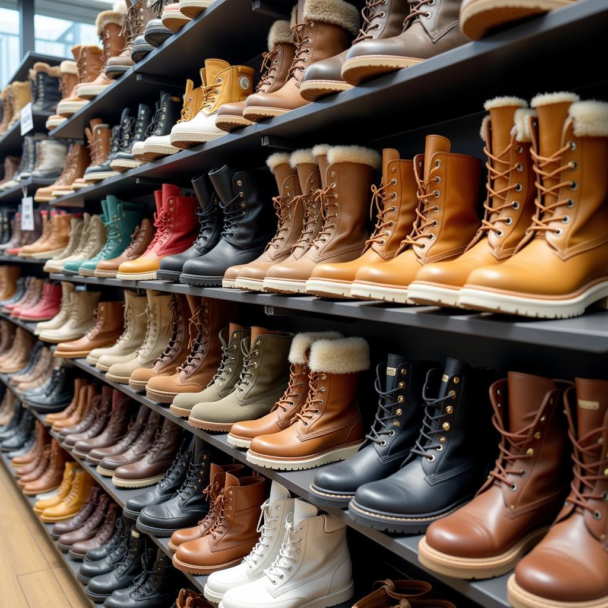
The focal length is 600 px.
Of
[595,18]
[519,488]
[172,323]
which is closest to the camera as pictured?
[595,18]

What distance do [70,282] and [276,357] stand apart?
2482 mm

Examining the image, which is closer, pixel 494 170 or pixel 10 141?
pixel 494 170

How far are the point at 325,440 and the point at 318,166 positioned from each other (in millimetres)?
757

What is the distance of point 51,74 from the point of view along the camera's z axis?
14.8 ft

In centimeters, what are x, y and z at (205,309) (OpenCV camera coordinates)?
(-39, 2, 233)

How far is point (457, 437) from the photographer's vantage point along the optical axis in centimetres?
124

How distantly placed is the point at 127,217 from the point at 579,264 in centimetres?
258

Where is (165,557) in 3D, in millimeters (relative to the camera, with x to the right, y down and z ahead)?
(-529, 970, 2283)

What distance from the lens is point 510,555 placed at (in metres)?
1.03

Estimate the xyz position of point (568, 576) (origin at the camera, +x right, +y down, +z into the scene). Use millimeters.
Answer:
(389, 401, 876)

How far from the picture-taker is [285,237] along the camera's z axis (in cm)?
182

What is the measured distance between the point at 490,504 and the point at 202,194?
1.55 metres

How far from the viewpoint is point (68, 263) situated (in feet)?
10.6

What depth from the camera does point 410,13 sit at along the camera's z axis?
1.29m

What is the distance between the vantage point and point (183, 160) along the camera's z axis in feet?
7.23

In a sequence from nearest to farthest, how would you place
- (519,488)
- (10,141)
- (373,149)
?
(519,488), (373,149), (10,141)

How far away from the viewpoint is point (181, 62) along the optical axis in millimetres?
2479

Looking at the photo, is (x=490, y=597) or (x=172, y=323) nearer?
(x=490, y=597)

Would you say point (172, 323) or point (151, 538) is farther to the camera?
point (172, 323)

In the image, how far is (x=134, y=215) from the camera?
10.3 feet

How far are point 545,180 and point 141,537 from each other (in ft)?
7.12

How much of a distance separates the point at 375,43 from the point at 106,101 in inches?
89.2
